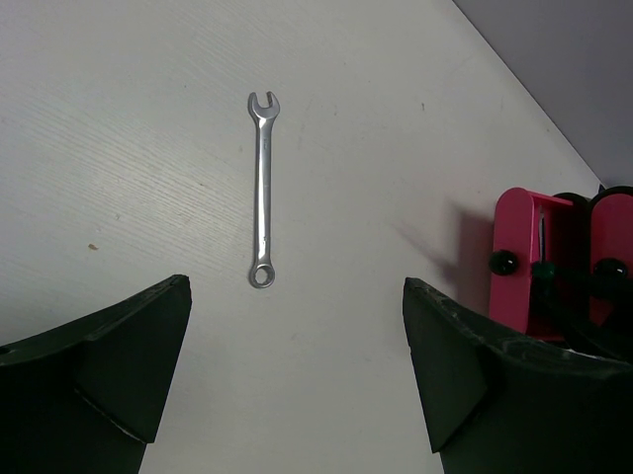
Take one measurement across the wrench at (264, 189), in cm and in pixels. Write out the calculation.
Physical span ≈ 17.3 cm
Endpoints: (264, 108), (264, 287)
Span in pixels = 287 - 108 = 179 px
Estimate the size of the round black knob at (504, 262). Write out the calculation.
Physical span ≈ 3.0 cm
Endpoints: (489, 262), (517, 262)
Span in pixels = 517 - 489 = 28 px
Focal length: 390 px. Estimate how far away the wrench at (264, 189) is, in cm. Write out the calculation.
Depth = focal length · physical span / span in pixels = 390 · 17.3 / 179 = 37.7 cm
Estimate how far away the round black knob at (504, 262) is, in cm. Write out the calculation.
Depth = focal length · physical span / span in pixels = 390 · 3.0 / 28 = 41.8 cm
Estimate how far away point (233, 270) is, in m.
0.36
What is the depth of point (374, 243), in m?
0.45
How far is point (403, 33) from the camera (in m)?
0.48
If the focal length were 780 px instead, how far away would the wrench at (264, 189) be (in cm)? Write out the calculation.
Depth = focal length · physical span / span in pixels = 780 · 17.3 / 179 = 75.4 cm
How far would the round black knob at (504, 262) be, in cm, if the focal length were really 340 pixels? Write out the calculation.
Depth = focal length · physical span / span in pixels = 340 · 3.0 / 28 = 36.4 cm
